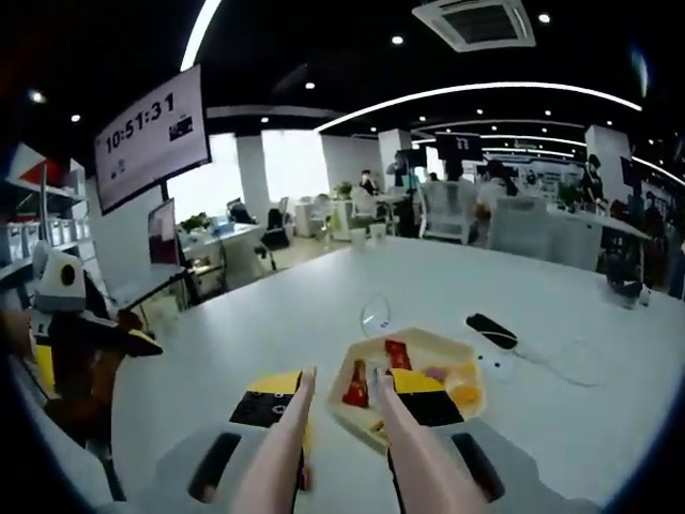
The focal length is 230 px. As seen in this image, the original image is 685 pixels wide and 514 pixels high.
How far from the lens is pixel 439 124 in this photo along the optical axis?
489.3 cm

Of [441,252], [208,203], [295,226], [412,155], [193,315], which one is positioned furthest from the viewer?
[295,226]

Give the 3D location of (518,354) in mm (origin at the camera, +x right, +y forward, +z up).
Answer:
(290, 277, -151)

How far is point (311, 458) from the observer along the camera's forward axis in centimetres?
18.9

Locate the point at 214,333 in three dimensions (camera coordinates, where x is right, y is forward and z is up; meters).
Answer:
(-0.311, 0.453, -0.162)

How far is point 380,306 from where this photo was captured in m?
0.507

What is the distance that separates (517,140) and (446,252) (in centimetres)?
631.6

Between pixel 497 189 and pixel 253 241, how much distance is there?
2.435 meters

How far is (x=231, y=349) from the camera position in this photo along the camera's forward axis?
15.68 inches

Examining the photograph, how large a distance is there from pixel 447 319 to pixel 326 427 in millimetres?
310

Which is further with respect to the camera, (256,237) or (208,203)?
(208,203)

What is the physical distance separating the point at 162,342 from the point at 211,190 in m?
4.391

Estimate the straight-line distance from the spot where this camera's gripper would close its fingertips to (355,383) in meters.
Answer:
0.189

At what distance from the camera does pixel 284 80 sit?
2626mm

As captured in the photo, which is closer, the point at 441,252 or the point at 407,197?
the point at 441,252

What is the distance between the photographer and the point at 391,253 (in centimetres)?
85.6

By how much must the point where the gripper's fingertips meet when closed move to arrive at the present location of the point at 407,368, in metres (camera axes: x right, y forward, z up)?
(0.076, 0.166, -0.094)

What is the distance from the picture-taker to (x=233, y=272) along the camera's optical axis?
2.359 metres

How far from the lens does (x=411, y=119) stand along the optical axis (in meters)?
4.736

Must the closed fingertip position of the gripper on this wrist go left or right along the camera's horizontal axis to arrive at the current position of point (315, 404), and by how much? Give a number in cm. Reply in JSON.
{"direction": "left", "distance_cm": 5.5}

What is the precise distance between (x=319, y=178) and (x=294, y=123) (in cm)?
154.8

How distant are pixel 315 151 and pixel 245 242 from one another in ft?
12.794

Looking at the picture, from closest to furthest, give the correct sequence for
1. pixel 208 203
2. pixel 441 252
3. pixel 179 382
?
pixel 179 382 → pixel 441 252 → pixel 208 203

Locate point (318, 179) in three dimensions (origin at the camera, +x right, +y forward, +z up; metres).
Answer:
(-0.695, 5.337, 2.139)

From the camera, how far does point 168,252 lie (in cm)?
61.3

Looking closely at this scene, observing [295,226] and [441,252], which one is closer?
[441,252]

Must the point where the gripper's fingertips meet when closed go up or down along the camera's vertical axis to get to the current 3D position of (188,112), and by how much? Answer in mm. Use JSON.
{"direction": "up", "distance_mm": 504}
